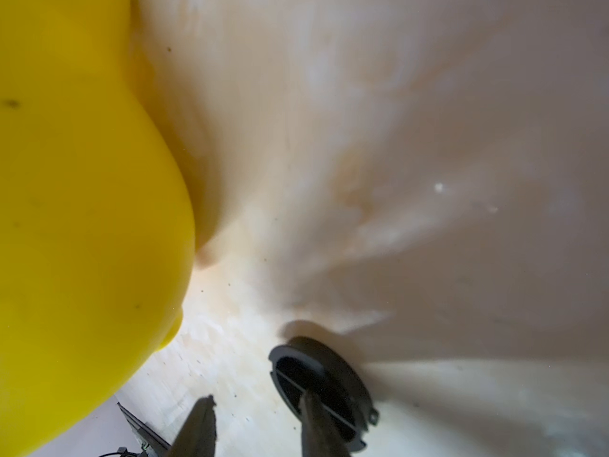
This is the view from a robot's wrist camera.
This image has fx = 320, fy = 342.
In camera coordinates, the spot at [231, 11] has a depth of 69 millimetres.
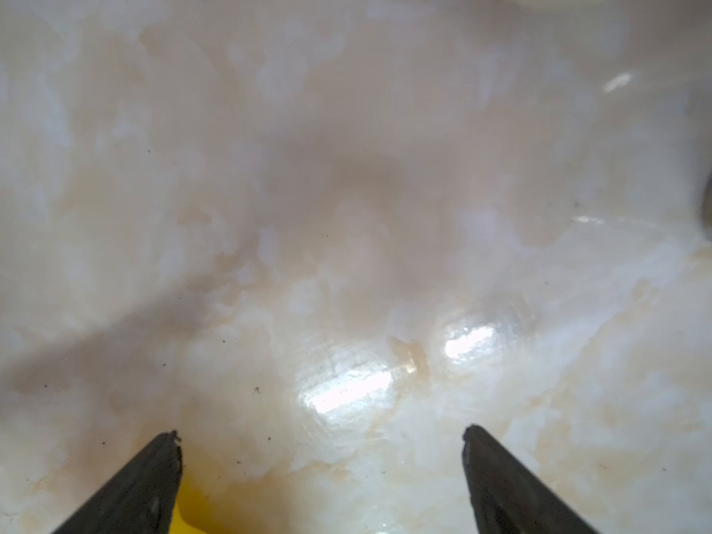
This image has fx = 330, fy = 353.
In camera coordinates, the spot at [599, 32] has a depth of 99 millimetres.
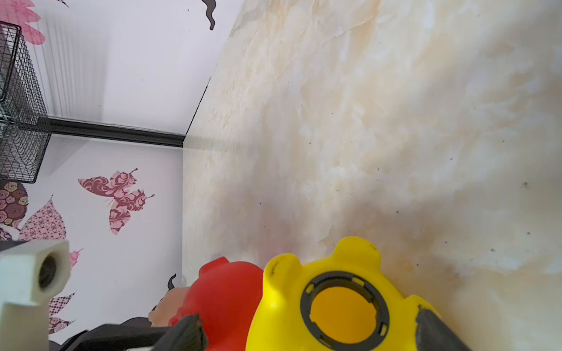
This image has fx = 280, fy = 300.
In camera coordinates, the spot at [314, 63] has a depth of 292 millimetres.
